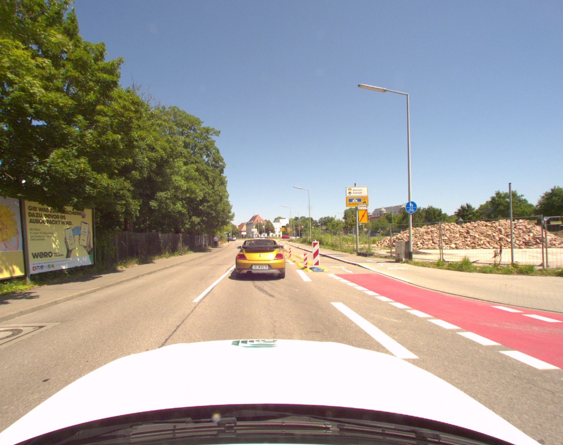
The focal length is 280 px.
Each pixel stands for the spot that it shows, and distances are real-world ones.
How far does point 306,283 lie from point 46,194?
9.08 m

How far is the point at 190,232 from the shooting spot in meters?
30.6

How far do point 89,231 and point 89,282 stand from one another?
12.6 ft

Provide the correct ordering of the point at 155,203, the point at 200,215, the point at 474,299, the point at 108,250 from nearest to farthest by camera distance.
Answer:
the point at 474,299 → the point at 108,250 → the point at 155,203 → the point at 200,215

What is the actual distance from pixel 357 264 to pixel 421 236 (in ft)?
51.1

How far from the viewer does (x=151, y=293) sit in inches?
301

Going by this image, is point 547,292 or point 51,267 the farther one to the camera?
point 51,267

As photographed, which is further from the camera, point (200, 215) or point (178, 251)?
point (200, 215)

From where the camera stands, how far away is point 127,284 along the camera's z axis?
9416mm

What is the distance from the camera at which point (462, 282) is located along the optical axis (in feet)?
31.3

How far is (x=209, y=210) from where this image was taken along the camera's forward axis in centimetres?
2741

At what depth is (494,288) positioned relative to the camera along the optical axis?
8.64 m

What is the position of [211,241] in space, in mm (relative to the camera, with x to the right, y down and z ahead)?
(-12123, 3217, 46951)

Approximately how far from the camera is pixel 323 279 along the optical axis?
398 inches

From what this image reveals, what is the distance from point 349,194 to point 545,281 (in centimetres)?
1278

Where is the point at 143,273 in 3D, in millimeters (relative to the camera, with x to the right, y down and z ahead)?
(-6202, 2249, 11869)

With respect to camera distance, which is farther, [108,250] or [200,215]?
[200,215]

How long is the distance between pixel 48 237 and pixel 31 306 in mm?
4996

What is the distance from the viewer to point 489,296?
7.58m

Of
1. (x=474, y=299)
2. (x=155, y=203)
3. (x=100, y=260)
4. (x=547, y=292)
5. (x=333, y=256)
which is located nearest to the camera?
(x=474, y=299)

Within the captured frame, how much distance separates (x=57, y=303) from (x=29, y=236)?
4178 mm

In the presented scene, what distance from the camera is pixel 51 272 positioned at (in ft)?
32.0

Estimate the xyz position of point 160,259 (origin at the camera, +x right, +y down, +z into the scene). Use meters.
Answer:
(-8.55, 2.61, 18.91)
